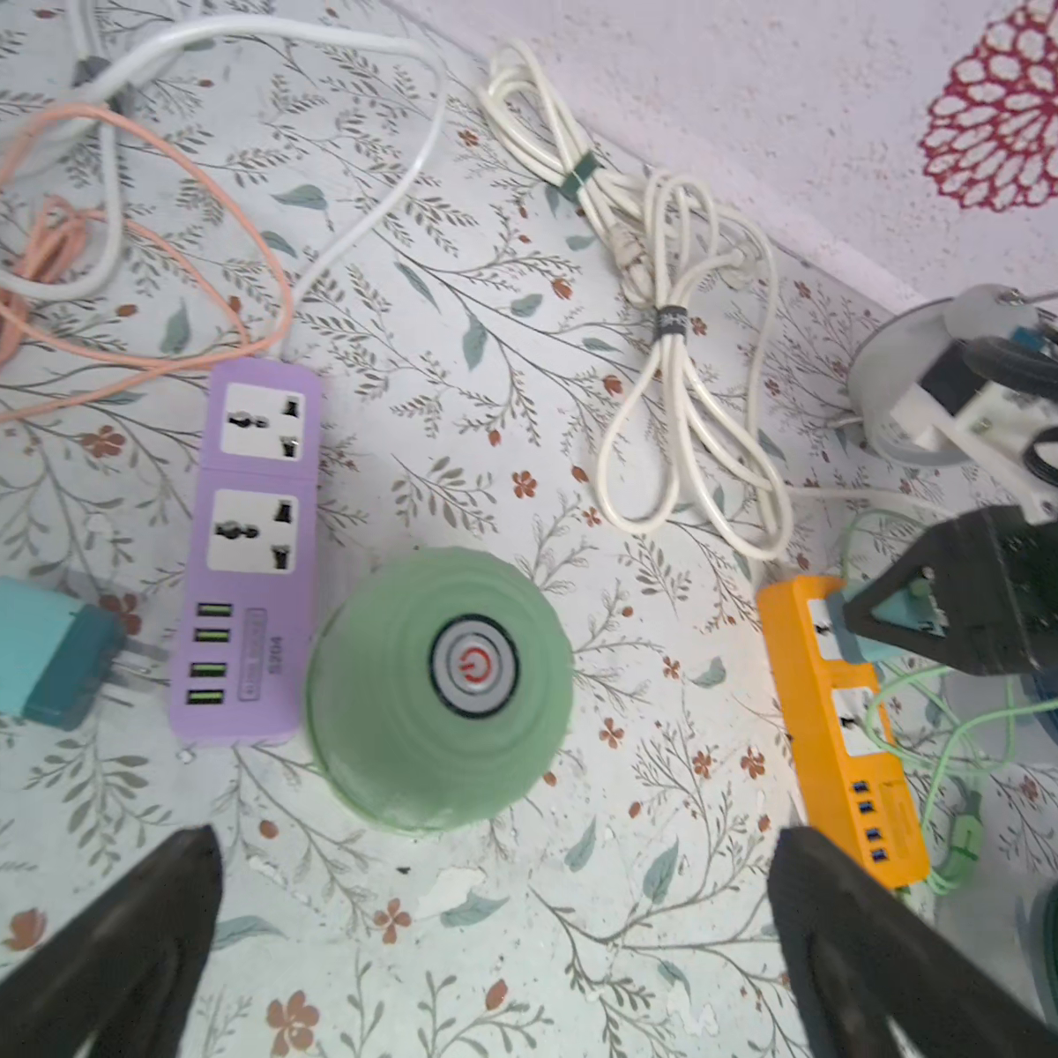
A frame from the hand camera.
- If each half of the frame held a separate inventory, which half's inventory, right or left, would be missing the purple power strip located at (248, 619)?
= right
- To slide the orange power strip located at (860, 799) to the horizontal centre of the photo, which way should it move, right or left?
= left
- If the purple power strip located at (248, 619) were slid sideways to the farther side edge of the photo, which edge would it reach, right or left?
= right
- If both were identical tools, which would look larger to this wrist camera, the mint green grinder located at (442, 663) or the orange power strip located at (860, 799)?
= the mint green grinder
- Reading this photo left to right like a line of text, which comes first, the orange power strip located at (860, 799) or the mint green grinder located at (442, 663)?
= the mint green grinder
